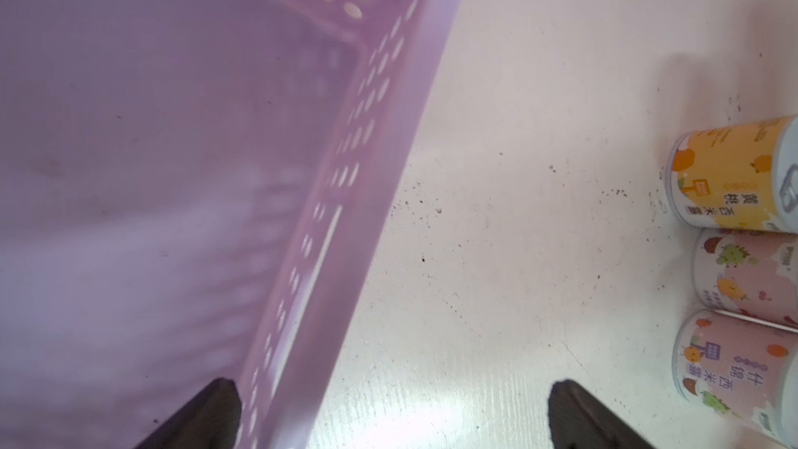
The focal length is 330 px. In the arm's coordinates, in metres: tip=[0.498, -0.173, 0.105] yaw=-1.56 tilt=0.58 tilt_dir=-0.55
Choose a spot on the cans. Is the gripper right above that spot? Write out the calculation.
Cans: at (756, 174)
Spot straight below the gripper: (339, 312)
Error right in the picture ~ 0.261 m
Error up in the picture ~ 0.072 m
Picture right, in the arm's axes = (cos(yaw), sin(yaw)) = (cos(-1.56), sin(-1.56)) = (0.011, -1.000)
Picture up, in the arm's axes = (-sin(yaw), cos(yaw)) = (1.000, 0.011)
Move = error right * picture right + error up * picture up = 0.261 * (0.011, -1.000) + 0.072 * (1.000, 0.011) = (0.075, -0.260) m
Target = tip + move = (0.498, -0.173) + (0.075, -0.260) = (0.573, -0.433) m
Length of the move = sqrt(0.075**2 + (-0.260)**2) = 0.271 m
Lined up (within 0.02 m)? 0.271 >= 0.02, so no
